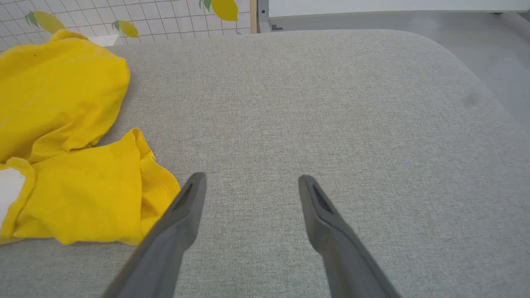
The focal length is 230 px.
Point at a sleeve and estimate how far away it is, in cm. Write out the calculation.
Location: (97, 193)
Edges: (15, 229), (171, 174)
Apparent size = √((171 − 15)² + (229 − 174)²) = 165 px
Real size ≈ 11.7 cm
Distance = focal length × real size ÷ apparent size = 230 × 11.7 ÷ 165 = 16.3 cm
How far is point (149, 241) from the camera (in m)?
0.068
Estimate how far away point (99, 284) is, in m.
0.154
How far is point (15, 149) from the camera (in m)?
0.192
